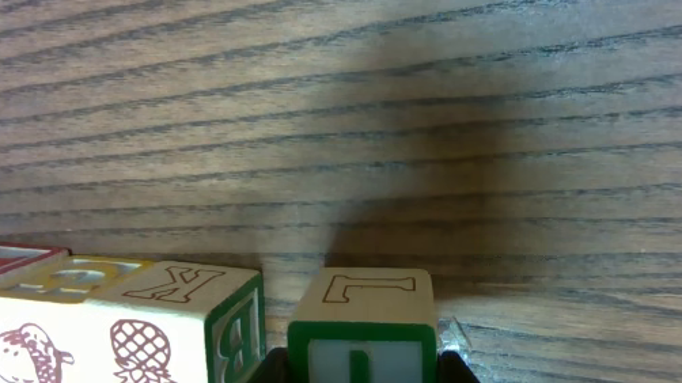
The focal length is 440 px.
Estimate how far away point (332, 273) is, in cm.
11.0
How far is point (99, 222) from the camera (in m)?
0.13
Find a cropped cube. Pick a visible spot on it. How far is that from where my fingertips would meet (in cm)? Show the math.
Where the fingertips would meet: pixel (379, 374), depth ≈ 9.5 cm
Cropped cube: pixel (362, 329), depth ≈ 8.2 cm
Ahead = object depth - fingertip depth = 8.2 - 9.5 = -1.3 cm
Right of the fingertips ≈ -0.3 cm
Down from the fingertips ≈ -1.3 cm
Distance = sqrt(ahead^2 + right^2 + down^2) = sqrt((-1.3)^2 + (-0.3)^2 + (-1.3)^2) = 1.9 cm
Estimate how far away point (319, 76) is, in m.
0.11
